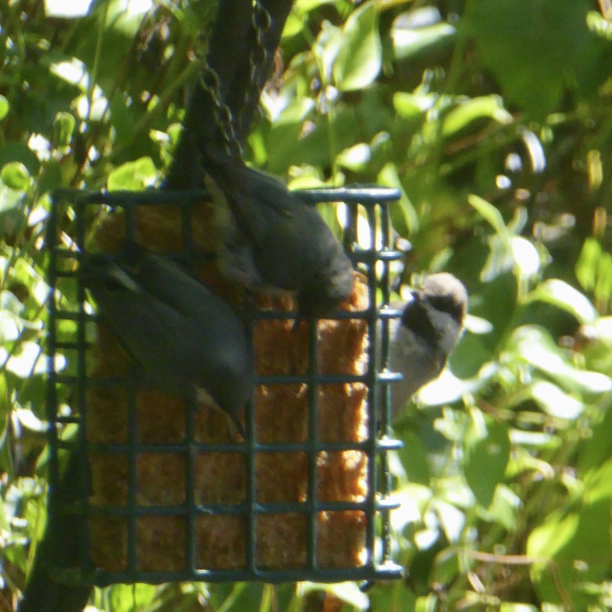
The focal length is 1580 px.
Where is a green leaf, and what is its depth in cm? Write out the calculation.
Location: (485, 456)
Edge pixels: (484, 507), (485, 416)
Apparent size = sqrt((485 - 484)^2 + (507 - 416)^2) = 91 px
Physical size: about 3.9 cm
Depth = focal length * physical size / apparent size = 1580 * 3.9 / 91 = 67.7 cm
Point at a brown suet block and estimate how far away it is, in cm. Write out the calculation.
Location: (214, 426)
Edge pixels: (193, 209), (242, 564)
Apparent size = sqrt((242 - 193)^2 + (564 - 209)^2) = 358 px
Physical size: about 13.0 cm
Depth = focal length * physical size / apparent size = 1580 * 13.0 / 358 = 57.4 cm
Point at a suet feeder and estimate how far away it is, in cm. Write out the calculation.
Location: (190, 450)
Edge pixels: (104, 193), (306, 579)
Apparent size = sqrt((306 - 104)^2 + (579 - 193)^2) = 436 px
Physical size: about 15.8 cm
Depth = focal length * physical size / apparent size = 1580 * 15.8 / 436 = 57.3 cm
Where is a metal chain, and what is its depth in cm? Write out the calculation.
Location: (222, 113)
Edge pixels: (205, 65), (238, 158)
Apparent size = sqrt((238 - 205)^2 + (158 - 65)^2) = 99 px
Physical size: about 3.5 cm
Depth = focal length * physical size / apparent size = 1580 * 3.5 / 99 = 55.9 cm
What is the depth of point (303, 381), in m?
0.559
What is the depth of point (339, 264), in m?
0.565
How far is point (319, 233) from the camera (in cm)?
56.6
